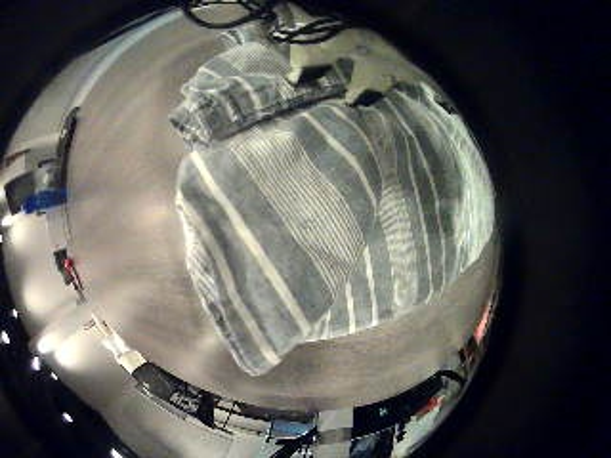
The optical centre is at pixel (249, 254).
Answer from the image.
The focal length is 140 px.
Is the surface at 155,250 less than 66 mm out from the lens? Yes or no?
No.
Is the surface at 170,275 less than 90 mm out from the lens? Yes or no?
No.
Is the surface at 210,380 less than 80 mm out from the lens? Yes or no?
No.
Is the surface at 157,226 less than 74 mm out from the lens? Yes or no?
No.
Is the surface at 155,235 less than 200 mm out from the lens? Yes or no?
Yes.
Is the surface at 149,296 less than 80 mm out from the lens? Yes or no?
No.
